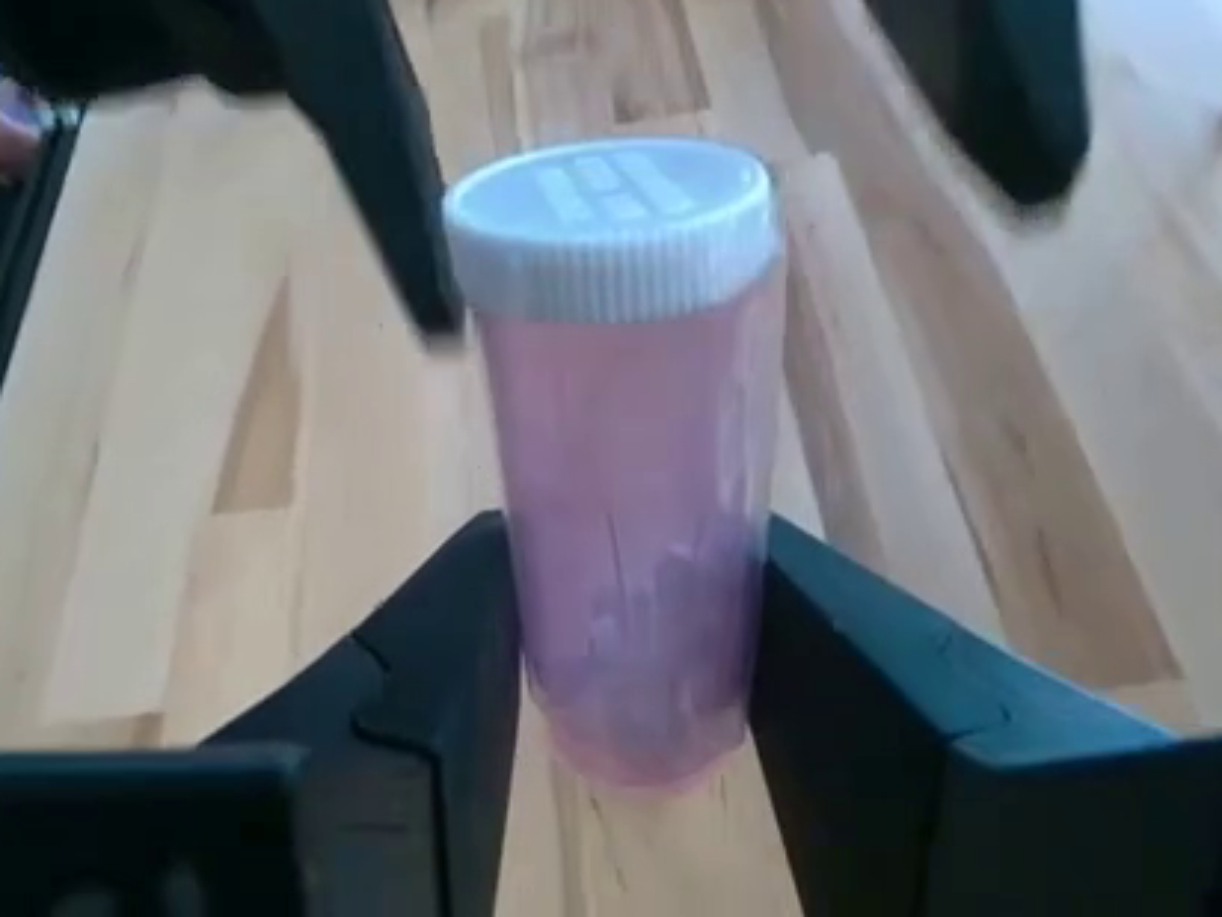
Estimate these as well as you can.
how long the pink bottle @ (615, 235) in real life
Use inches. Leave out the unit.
2.5
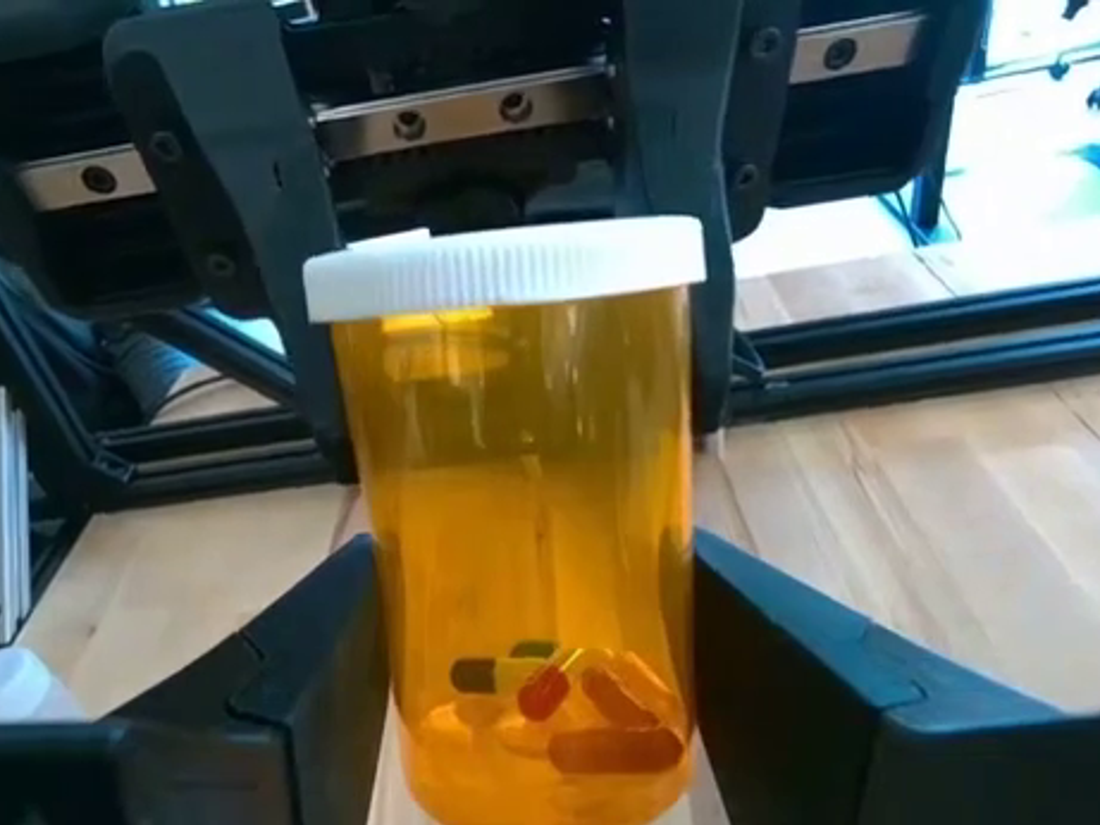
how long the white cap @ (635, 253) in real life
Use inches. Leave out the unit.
1.7
